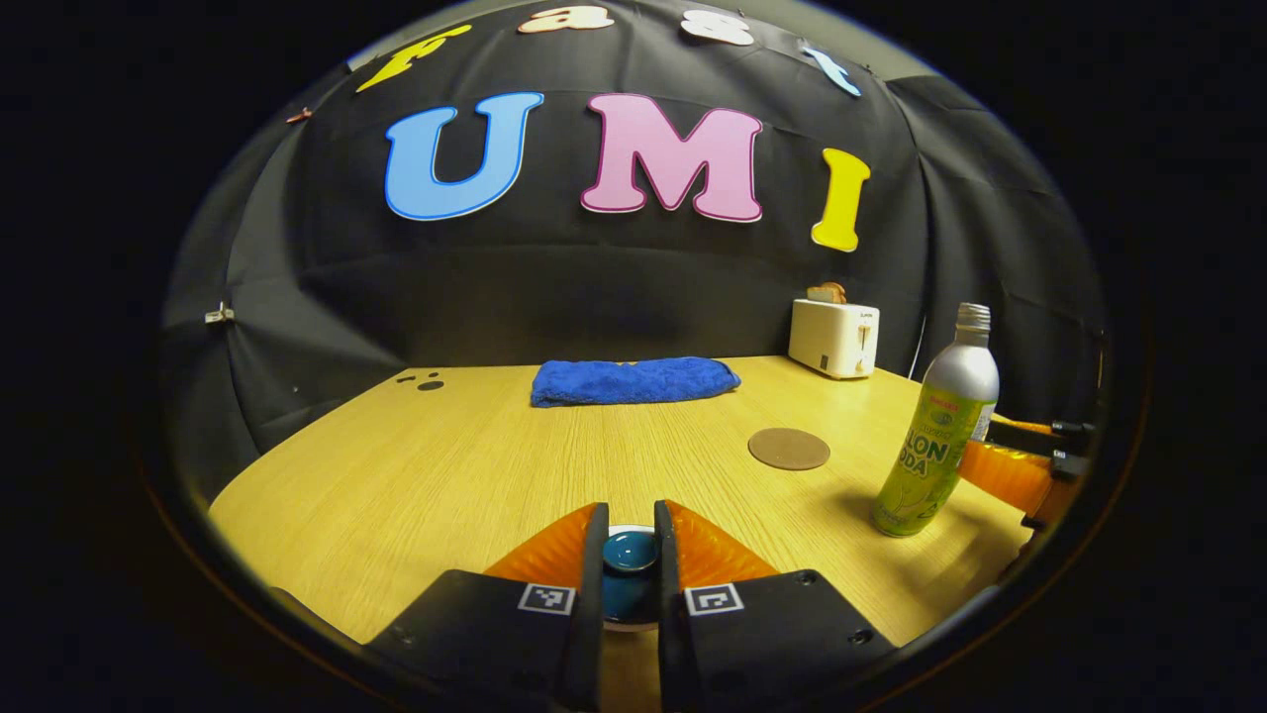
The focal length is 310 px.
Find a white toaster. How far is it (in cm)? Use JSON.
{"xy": [833, 340], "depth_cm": 54.3}
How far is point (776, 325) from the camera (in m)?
0.698
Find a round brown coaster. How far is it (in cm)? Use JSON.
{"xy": [789, 449], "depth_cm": 32.0}
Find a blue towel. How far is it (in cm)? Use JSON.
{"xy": [661, 379], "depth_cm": 53.5}
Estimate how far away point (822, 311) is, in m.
0.572
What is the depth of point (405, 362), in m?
0.596
